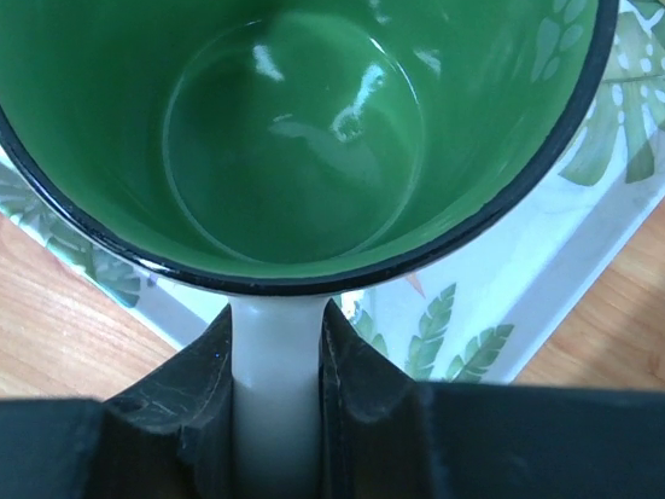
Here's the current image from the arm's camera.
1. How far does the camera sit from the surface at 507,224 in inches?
Approx. 8.7 inches
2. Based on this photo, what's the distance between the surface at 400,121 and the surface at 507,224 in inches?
Approx. 3.4 inches
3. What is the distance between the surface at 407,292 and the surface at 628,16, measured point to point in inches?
Approx. 5.6 inches
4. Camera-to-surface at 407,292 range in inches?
Approx. 8.6 inches
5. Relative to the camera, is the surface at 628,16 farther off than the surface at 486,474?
Yes
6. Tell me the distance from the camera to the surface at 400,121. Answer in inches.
Approx. 6.2 inches
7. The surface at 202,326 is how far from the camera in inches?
Approx. 8.4 inches
